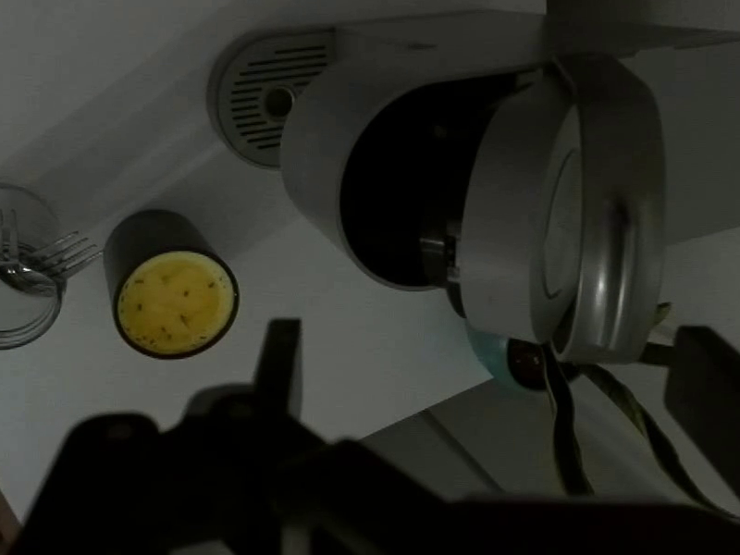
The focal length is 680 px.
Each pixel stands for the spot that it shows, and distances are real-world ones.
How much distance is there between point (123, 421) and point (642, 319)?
0.651ft

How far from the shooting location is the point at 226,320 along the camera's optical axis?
0.513 m

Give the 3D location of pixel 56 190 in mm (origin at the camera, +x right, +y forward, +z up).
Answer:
(-240, 519, 67)

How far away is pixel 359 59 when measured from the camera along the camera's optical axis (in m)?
0.376

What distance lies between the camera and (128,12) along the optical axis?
19.41 inches

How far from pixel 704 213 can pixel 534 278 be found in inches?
7.42

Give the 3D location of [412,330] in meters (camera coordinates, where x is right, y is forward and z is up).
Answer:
(0.045, 0.729, -0.057)

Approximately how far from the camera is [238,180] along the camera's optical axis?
58.0 centimetres

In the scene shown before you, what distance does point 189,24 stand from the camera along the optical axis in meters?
0.513

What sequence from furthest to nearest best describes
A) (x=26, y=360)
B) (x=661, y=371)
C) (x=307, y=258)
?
(x=661, y=371), (x=307, y=258), (x=26, y=360)

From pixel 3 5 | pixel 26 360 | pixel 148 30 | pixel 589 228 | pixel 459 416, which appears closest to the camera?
pixel 589 228

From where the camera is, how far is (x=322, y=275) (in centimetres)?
65.4

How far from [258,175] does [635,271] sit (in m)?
0.402

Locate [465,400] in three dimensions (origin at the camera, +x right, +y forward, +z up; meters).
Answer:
(0.121, 0.860, -0.156)

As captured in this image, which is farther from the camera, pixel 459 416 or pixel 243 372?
pixel 459 416

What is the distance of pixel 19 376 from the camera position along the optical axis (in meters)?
0.563

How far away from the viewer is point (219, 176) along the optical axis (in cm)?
57.2

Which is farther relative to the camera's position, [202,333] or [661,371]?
[661,371]

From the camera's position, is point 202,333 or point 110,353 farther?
point 110,353

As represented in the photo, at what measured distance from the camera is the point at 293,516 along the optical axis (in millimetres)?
94

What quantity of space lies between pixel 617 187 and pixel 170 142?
394 mm

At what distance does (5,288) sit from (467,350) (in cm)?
49.8

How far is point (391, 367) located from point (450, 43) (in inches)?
15.79
